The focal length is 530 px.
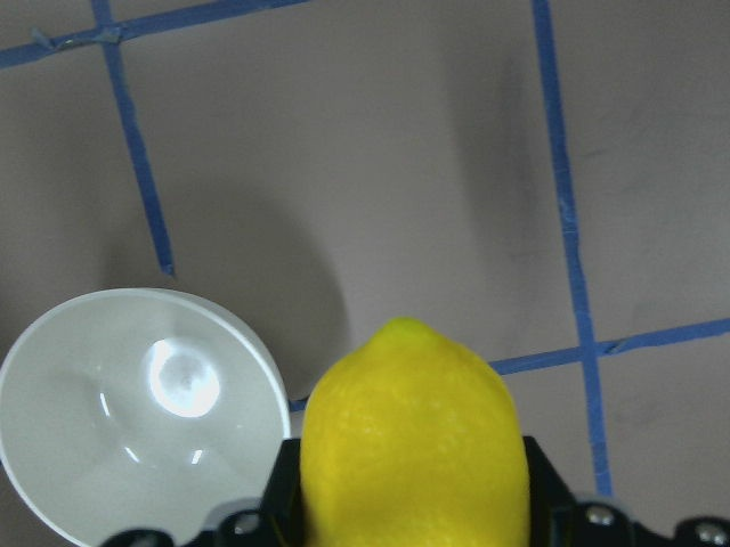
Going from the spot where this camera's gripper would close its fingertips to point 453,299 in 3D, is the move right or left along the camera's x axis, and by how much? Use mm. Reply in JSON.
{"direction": "right", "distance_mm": 41}

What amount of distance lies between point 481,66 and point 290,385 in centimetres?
22.4

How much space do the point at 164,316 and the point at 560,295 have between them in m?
0.24

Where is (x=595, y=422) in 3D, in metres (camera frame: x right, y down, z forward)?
(0.146, 0.095, 0.339)

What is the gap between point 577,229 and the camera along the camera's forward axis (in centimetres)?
31.6

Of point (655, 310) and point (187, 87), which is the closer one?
point (187, 87)

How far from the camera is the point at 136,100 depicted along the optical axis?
0.30m

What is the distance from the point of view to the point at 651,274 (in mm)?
320

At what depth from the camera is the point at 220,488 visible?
33.1cm

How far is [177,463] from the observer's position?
0.34 meters

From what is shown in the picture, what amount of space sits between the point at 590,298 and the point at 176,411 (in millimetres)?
269

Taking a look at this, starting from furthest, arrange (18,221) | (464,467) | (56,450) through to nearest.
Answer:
(18,221), (56,450), (464,467)

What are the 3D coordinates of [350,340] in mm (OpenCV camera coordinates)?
(-10, 42, 331)

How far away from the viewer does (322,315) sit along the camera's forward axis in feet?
1.08

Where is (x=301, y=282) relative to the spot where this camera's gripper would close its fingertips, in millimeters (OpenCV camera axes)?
(-52, -52, 164)

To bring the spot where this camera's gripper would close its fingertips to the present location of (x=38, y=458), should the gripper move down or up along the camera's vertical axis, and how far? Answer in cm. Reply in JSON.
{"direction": "down", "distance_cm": 4.2}

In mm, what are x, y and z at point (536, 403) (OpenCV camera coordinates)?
(107, 83, 337)

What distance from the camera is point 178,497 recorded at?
0.32 meters

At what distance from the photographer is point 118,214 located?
31.8 centimetres

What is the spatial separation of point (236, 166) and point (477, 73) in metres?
0.15

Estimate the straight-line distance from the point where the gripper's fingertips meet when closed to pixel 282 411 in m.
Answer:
0.12

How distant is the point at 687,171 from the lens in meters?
0.31

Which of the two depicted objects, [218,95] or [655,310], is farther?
[655,310]

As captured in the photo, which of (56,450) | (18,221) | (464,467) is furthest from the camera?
(18,221)

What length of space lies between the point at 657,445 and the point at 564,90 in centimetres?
23.1

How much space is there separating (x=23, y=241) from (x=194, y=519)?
0.20m

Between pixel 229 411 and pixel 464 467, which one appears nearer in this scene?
pixel 464 467
